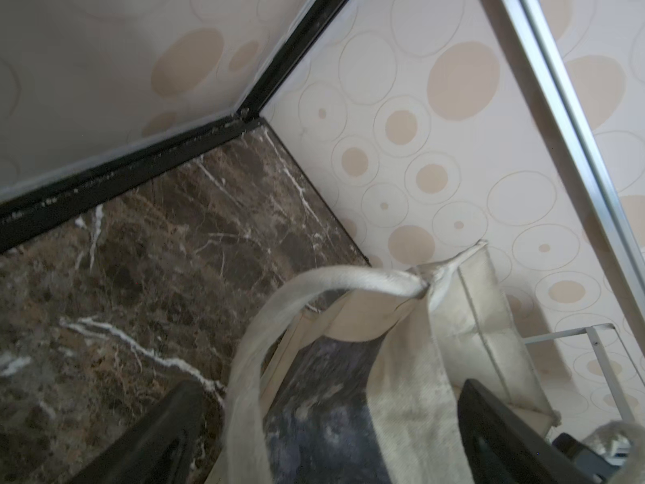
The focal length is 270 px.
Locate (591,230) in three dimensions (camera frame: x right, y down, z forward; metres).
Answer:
(0.481, -0.019, 0.471)

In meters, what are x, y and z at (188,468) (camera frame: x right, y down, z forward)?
(-0.044, 0.069, 0.089)

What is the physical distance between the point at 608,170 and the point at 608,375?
29.1 centimetres

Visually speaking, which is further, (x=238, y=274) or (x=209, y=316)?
(x=238, y=274)

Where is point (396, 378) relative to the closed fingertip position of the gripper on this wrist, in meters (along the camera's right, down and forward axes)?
(0.044, 0.027, 0.070)

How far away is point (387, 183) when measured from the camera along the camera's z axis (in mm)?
572

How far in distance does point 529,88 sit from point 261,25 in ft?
1.334

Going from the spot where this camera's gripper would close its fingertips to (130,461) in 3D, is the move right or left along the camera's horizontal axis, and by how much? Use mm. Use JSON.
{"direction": "left", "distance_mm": 46}

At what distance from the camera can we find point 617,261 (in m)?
0.445

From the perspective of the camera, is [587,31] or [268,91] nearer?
[587,31]

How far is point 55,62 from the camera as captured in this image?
210mm

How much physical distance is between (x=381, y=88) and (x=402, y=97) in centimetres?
4.1

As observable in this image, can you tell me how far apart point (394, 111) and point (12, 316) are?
550 millimetres

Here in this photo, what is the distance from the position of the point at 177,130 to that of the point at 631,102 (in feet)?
2.232

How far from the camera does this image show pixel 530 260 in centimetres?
54.2

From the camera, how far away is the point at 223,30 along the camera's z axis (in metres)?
0.327

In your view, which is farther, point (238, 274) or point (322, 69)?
point (322, 69)

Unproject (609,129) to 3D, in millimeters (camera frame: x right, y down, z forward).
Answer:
(426, -157, 390)

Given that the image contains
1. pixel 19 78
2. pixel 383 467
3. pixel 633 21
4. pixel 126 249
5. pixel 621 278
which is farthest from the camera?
pixel 621 278

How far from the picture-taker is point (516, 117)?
16.85 inches

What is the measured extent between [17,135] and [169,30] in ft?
0.525

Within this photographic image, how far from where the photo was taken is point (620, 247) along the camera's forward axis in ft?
1.419

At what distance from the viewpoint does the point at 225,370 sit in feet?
1.094

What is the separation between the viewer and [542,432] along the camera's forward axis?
219mm

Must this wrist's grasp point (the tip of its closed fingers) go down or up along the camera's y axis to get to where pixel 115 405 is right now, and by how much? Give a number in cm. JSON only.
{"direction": "down", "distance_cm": 9.0}

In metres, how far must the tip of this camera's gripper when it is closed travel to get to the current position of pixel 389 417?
0.089

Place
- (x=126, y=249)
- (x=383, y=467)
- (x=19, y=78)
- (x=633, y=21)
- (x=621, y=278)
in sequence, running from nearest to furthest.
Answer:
(x=383, y=467)
(x=19, y=78)
(x=126, y=249)
(x=633, y=21)
(x=621, y=278)
